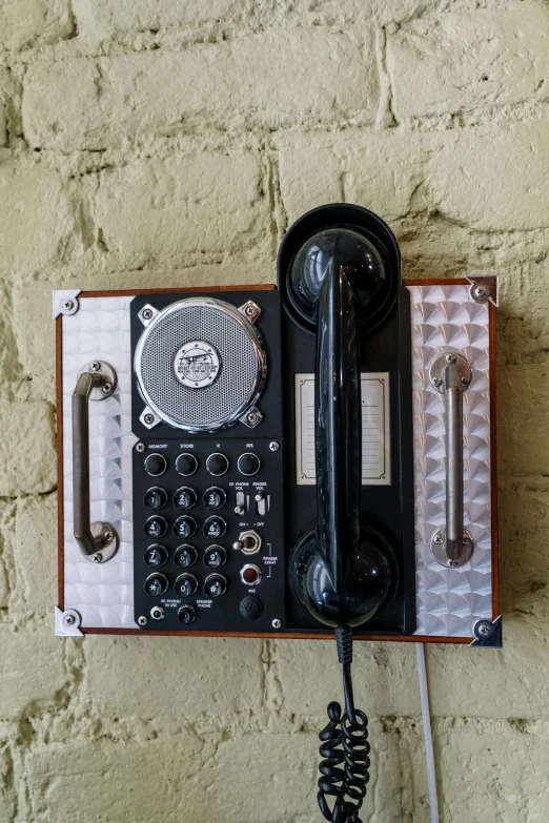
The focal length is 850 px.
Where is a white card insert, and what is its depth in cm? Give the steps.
Position in the image: (368, 429)
Endpoints: (296, 428), (389, 430)
Apparent span = √((389 - 296)² + (430 - 428)²) = 93 px
Real span ≈ 5.0 cm
Distance = focal length · real span / apparent span = 850 · 5.0 / 93 = 45.7 cm
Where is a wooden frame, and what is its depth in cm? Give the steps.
Position in the image: (270, 634)
Endpoints: (59, 438), (494, 501)
Apparent span = √((494 - 59)² + (501 - 438)²) = 440 px
Real span ≈ 25.2 cm
Distance = focal length · real span / apparent span = 850 · 25.2 / 440 = 48.7 cm
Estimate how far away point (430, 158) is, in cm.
50.3
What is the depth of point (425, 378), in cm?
45.6
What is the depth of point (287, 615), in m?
0.466
